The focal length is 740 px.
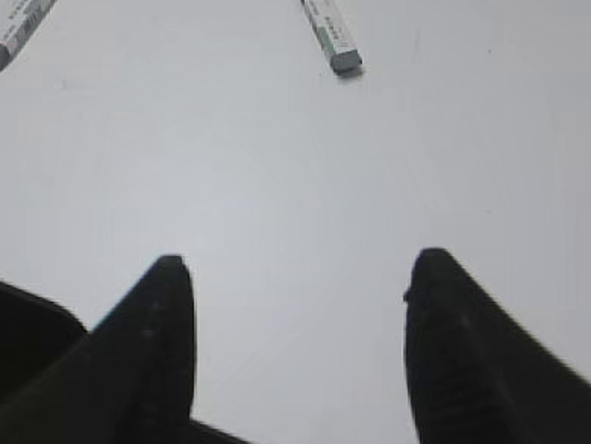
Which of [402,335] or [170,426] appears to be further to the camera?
[402,335]

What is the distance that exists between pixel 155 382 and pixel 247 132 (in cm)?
28.3

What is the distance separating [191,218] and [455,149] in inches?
5.29

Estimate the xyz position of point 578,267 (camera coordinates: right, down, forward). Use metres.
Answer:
(0.130, 0.021, 0.343)

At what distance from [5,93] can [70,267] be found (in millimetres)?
105

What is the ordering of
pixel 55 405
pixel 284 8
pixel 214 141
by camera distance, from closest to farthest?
pixel 55 405 < pixel 214 141 < pixel 284 8

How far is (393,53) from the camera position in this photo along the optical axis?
0.394m

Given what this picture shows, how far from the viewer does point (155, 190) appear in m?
0.357

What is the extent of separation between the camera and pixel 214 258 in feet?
1.124

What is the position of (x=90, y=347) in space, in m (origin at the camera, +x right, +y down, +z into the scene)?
(-0.024, 0.015, 0.091)

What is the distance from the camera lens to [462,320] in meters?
0.095

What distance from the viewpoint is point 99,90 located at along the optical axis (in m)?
0.380

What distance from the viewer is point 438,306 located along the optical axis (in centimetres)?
10.0

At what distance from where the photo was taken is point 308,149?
0.367 meters

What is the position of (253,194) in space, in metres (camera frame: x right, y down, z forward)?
(-0.020, -0.013, 0.356)

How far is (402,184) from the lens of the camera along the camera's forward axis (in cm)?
36.0

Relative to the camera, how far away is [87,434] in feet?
0.243

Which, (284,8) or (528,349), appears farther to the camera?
(284,8)

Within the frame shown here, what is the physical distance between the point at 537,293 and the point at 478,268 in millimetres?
28

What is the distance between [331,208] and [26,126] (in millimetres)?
157

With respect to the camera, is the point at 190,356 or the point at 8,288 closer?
the point at 190,356

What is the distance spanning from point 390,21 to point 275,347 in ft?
0.628

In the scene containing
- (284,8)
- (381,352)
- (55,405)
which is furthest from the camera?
(284,8)
